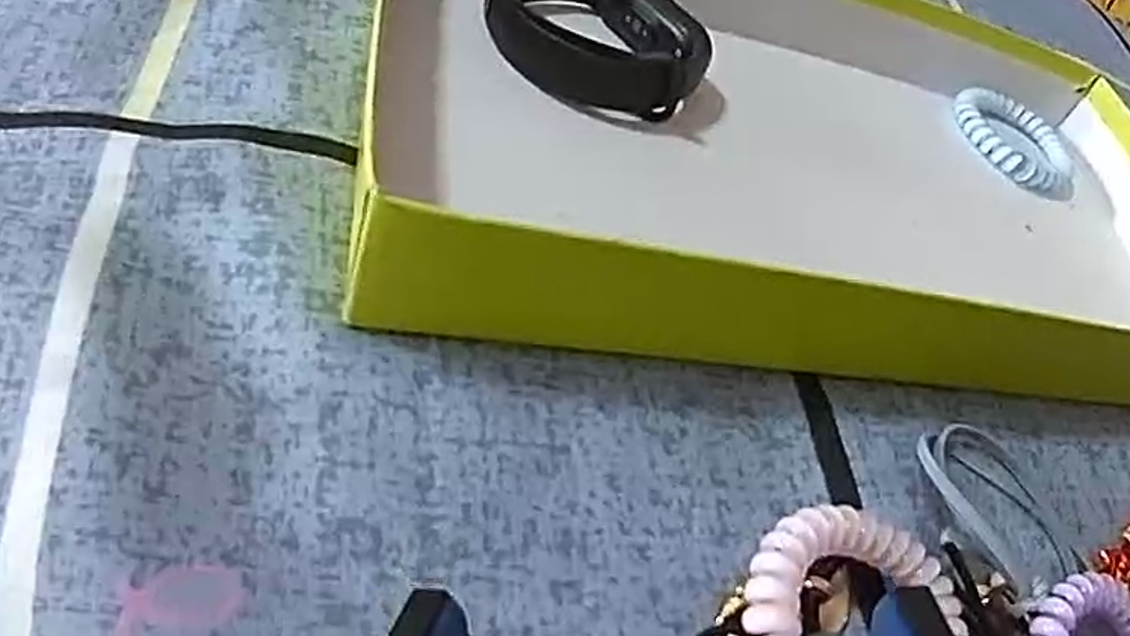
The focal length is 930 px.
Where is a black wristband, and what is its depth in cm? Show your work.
Pixel: (657, 62)
Edges: (485, 10), (709, 61)
Span in the image = √((709 - 485)² + (61 - 10)²) = 230 px
Real span ≈ 6.3 cm
Depth = focal length · real span / span in the image = 930 · 6.3 / 230 = 25.5 cm
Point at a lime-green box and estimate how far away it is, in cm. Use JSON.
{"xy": [799, 225], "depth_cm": 24.2}
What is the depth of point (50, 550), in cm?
12.1
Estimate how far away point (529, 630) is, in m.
0.151
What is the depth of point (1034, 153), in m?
0.331
